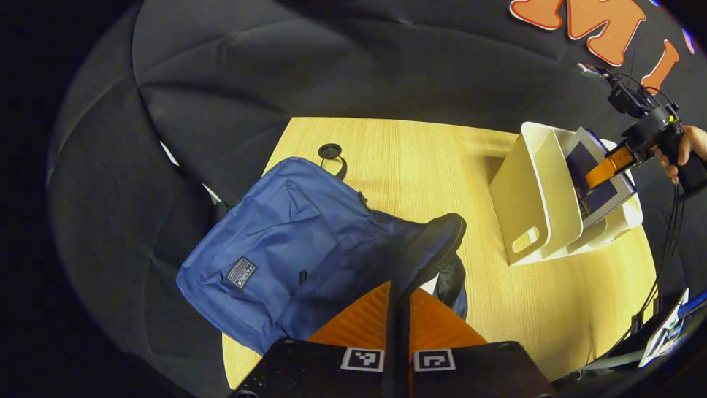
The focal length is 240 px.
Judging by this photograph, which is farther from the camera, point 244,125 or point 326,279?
point 244,125

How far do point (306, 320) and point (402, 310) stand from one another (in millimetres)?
215

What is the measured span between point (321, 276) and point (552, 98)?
0.665 metres

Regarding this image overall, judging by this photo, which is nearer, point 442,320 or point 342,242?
point 442,320

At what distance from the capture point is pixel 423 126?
1.920 feet

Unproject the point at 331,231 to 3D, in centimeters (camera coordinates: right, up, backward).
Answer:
(-3.4, -5.3, -34.1)

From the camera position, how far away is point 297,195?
353mm

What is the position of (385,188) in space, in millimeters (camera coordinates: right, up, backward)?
(67, 26, -489)

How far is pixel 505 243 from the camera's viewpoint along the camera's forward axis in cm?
39.0

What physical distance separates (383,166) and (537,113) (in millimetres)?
448

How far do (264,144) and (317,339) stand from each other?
0.659 meters

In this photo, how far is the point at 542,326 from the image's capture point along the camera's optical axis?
0.275 metres

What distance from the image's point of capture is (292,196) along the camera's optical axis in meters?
0.351

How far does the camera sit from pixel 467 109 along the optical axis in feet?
1.623

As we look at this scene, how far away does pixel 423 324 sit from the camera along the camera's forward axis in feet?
0.299

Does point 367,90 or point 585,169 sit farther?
point 367,90

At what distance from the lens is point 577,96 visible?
32.5cm

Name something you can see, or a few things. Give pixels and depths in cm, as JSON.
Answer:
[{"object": "blue schoolbag", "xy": [278, 245], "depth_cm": 31.2}, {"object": "table", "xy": [439, 163], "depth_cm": 51.6}]
